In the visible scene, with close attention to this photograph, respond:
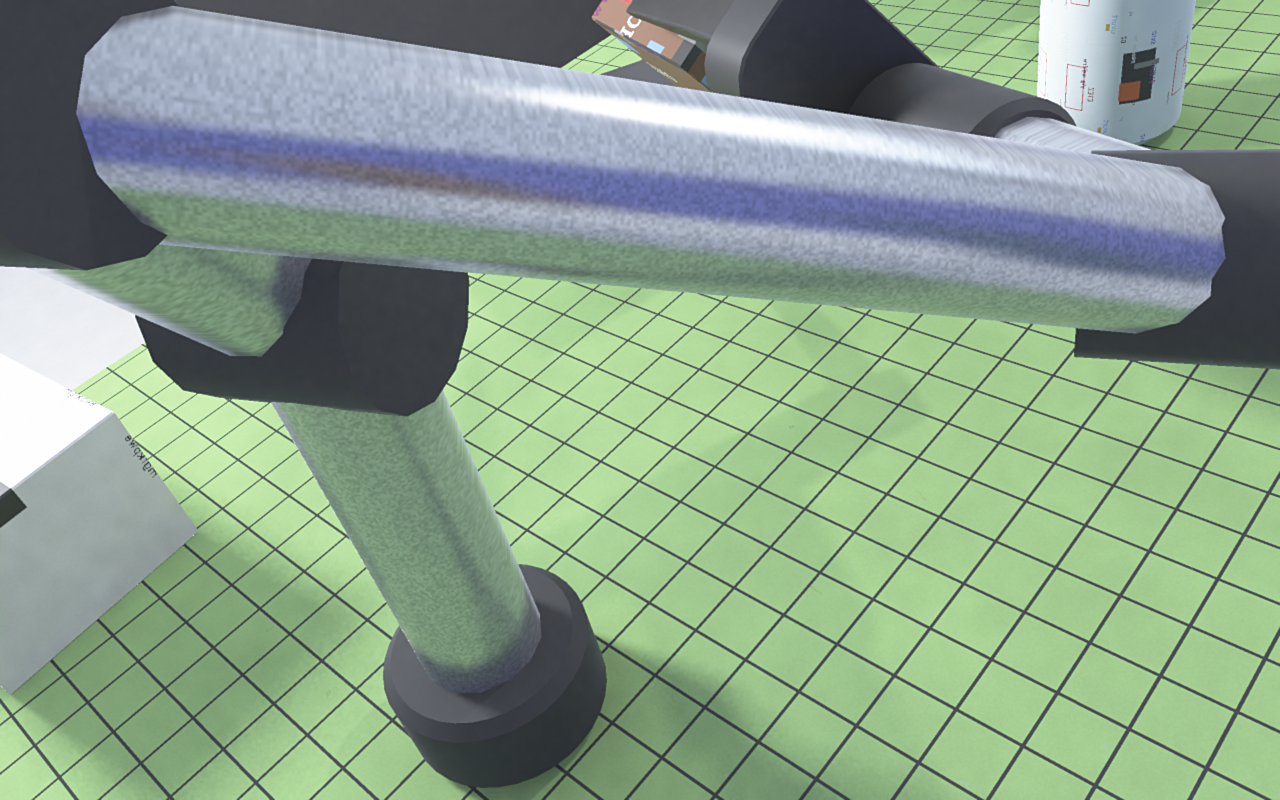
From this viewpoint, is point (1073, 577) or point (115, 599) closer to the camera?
point (1073, 577)

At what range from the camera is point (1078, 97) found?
20.57 inches

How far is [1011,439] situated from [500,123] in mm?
286

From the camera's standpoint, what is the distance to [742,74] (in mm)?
348

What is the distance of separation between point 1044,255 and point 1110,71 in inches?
13.17

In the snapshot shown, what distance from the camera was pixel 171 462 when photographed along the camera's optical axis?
19.93 inches

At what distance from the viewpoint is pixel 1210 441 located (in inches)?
15.37

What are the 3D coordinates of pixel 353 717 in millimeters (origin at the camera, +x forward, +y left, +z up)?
(377, 100, -110)

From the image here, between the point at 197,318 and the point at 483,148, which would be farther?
the point at 197,318

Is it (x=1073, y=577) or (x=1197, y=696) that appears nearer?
(x=1197, y=696)

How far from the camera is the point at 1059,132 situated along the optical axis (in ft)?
0.983

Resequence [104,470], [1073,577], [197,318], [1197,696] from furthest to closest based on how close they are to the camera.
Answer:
[104,470]
[1073,577]
[1197,696]
[197,318]

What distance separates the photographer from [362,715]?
14.84 inches

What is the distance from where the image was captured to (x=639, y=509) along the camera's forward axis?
423 millimetres

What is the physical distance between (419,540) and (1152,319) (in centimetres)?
18.8

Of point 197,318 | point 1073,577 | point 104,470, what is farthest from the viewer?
point 104,470

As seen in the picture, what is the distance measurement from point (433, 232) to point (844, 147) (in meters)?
0.081

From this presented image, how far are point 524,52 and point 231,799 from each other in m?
1.810

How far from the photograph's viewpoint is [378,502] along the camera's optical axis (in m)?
0.275

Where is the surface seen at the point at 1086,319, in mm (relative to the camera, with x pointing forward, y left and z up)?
(245, -101, 18)

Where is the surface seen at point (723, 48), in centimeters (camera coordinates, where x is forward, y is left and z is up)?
(35.9, -2.8, 11.6)

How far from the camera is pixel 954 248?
0.719 ft

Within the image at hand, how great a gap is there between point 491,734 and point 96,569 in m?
0.206
